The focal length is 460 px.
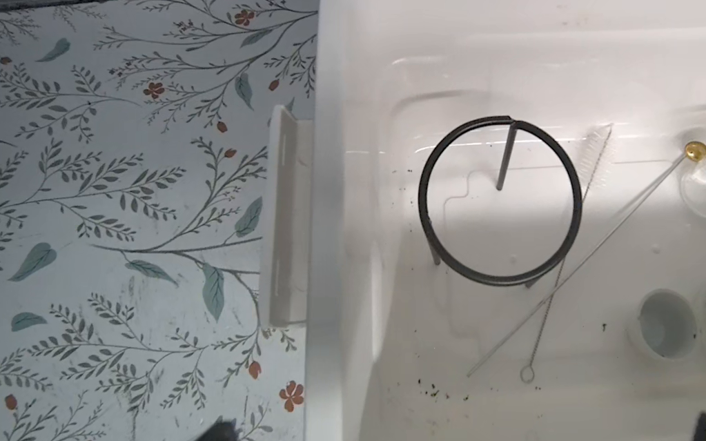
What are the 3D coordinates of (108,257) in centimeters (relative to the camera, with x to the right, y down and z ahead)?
(-16.9, 2.2, 39.4)

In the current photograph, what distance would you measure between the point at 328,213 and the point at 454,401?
7.77 inches

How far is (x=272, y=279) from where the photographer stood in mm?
208

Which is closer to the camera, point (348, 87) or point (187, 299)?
point (348, 87)

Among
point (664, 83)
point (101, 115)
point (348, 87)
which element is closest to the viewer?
point (348, 87)

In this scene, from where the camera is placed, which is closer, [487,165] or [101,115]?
[487,165]

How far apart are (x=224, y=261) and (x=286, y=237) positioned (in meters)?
0.175

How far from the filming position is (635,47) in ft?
0.824

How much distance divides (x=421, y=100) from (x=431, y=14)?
72 millimetres

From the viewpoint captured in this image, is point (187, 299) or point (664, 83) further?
point (187, 299)

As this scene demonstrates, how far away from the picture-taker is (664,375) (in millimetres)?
299

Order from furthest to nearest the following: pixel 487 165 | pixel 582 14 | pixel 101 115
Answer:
pixel 101 115, pixel 487 165, pixel 582 14

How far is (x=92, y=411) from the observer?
0.368 metres

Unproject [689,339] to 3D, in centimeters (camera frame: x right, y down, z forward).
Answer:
(22.2, 7.6, 27.2)

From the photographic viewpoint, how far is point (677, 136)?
1.105ft

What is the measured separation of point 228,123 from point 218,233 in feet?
0.280

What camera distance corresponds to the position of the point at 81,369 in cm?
37.6

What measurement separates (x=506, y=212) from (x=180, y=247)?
0.245m

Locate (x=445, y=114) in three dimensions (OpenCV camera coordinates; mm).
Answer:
(68, -72, 331)

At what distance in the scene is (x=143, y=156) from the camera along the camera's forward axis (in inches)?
16.20

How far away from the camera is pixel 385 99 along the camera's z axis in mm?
284

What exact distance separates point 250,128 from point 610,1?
0.937ft

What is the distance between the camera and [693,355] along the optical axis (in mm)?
297
